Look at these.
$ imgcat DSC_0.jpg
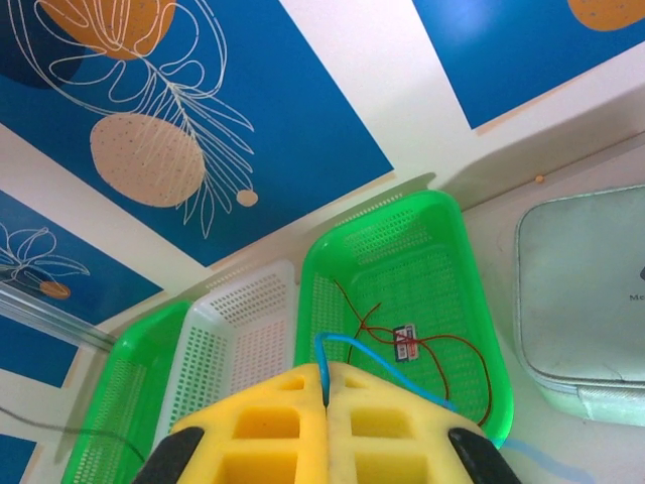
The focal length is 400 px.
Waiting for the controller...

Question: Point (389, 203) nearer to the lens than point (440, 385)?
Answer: Nope.

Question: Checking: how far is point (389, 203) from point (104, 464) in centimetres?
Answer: 73.3

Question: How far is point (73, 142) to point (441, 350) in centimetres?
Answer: 60.3

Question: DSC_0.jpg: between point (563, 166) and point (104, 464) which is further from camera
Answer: point (104, 464)

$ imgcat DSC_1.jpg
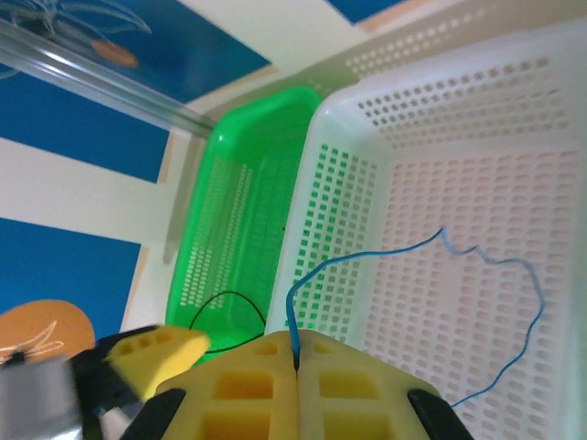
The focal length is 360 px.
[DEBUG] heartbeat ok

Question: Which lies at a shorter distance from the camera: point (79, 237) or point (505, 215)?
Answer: point (505, 215)

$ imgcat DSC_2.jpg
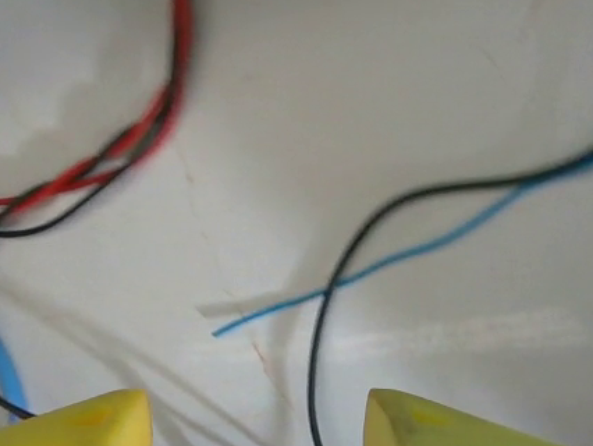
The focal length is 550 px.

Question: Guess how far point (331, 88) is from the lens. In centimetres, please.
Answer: 18.8

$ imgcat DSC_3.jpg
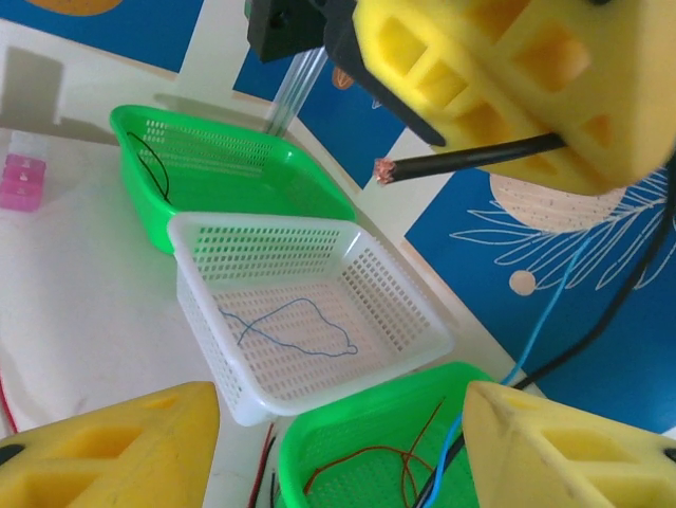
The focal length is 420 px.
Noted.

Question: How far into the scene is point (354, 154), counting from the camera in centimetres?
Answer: 77.9

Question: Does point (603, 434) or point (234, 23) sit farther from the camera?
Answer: point (234, 23)

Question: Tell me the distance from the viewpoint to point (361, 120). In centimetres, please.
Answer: 76.5

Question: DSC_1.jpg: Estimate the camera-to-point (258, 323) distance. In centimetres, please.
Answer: 53.3

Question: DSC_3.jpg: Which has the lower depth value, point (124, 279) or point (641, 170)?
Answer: point (641, 170)

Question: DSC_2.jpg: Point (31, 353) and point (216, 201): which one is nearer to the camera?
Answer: point (216, 201)

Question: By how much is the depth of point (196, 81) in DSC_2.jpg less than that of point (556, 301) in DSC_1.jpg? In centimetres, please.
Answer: 7.3

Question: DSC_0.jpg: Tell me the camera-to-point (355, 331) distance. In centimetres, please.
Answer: 63.7

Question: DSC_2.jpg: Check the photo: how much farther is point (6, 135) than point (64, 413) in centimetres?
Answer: 14.7

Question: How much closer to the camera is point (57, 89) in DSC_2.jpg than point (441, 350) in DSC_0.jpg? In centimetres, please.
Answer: 32.2

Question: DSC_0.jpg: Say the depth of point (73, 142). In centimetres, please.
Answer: 57.3

